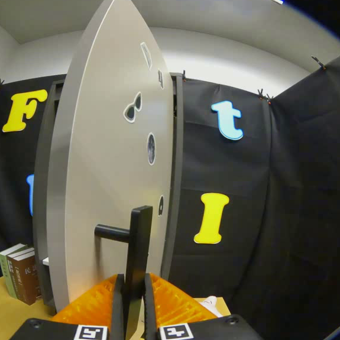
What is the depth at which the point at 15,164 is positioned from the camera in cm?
74.0

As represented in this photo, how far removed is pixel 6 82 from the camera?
80.9cm

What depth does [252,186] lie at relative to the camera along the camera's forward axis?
100.3cm

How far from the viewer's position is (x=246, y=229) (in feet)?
3.23

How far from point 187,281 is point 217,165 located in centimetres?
75.5

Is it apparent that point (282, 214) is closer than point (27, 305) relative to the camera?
No

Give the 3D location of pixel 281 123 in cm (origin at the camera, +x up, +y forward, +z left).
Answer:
(32.9, 97.5, -66.1)

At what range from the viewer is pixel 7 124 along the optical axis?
0.75 meters

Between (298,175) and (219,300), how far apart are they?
31.32 inches

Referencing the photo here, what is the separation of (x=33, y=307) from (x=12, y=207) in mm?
579

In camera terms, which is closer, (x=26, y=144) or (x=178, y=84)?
(x=178, y=84)

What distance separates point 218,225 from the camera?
968 mm

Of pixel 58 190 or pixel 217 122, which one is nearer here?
pixel 58 190

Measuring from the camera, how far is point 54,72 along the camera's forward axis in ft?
2.86

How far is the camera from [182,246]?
93.4 cm

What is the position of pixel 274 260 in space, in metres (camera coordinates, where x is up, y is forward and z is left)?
(-0.540, 0.855, -0.622)

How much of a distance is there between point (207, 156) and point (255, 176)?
1.008 feet
